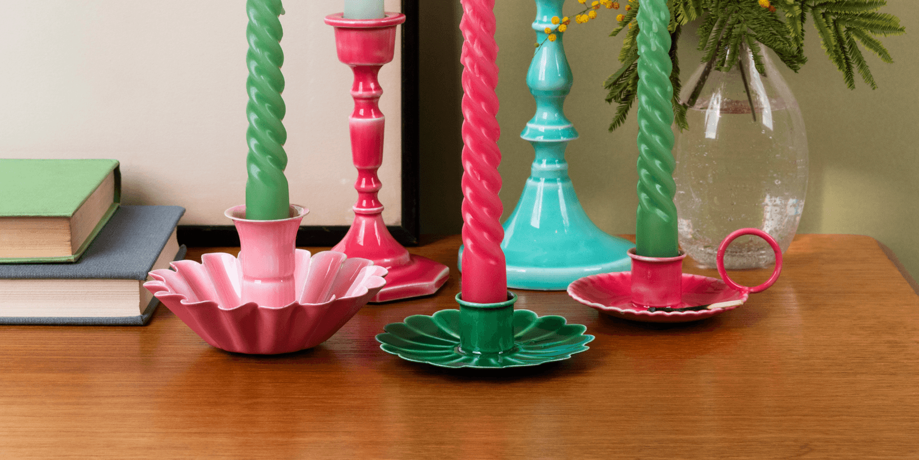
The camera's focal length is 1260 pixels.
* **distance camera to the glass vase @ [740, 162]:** 801 mm
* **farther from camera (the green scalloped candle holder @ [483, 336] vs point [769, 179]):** point [769, 179]
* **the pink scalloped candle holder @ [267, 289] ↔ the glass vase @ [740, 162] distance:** 323 mm
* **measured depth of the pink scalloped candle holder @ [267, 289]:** 653 mm
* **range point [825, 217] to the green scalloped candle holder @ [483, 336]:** 415 mm
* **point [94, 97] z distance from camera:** 877 mm
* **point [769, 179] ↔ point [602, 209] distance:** 182 mm
